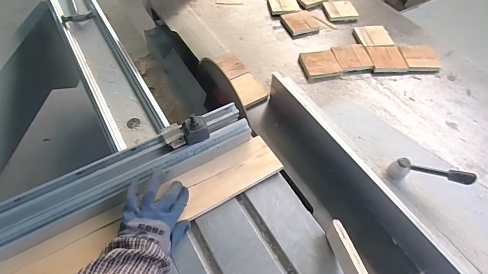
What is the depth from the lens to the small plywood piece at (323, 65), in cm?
82.1
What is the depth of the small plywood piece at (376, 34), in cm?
86.7
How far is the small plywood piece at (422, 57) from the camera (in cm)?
81.8
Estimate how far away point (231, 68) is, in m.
0.797
